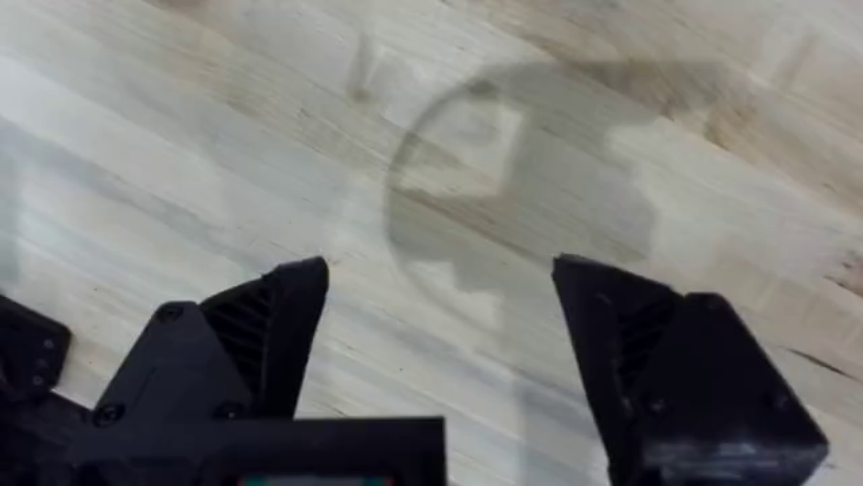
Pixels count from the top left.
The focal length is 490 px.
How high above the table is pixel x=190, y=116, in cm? 0.0
